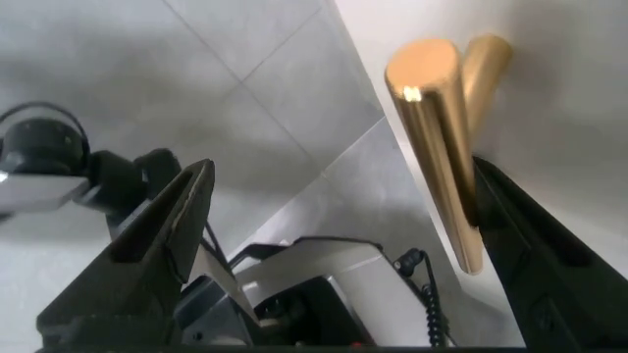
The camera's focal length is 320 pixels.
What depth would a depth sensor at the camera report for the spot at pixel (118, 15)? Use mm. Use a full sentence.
The camera depth at the spot at pixel (118, 15) is 499mm.
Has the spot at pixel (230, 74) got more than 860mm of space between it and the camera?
No.
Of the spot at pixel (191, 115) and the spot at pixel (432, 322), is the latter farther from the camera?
No.
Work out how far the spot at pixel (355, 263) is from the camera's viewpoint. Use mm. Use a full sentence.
Looking through the camera, the spot at pixel (355, 263) is about 581mm away.
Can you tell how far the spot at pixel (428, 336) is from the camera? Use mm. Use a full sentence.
The z-distance from the camera to the spot at pixel (428, 336) is 489mm.
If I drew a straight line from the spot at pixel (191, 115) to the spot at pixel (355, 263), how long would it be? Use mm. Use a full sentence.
The 3D distance between the spot at pixel (191, 115) and the spot at pixel (355, 263) comes to 439mm.
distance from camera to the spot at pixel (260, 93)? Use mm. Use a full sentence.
The distance between the lens and the spot at pixel (260, 93) is 709mm.
